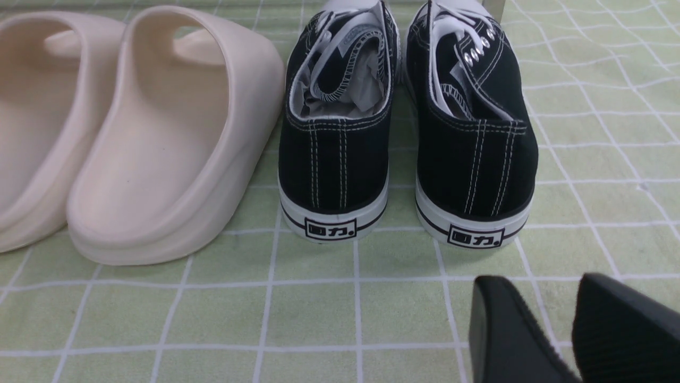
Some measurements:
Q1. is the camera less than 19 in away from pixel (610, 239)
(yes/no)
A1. yes

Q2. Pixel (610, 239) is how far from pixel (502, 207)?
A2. about 3 in

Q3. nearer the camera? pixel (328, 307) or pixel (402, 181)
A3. pixel (328, 307)

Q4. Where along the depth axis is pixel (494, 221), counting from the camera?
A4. about 10 in

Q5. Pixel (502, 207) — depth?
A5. about 10 in

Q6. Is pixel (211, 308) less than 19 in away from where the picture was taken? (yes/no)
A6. yes

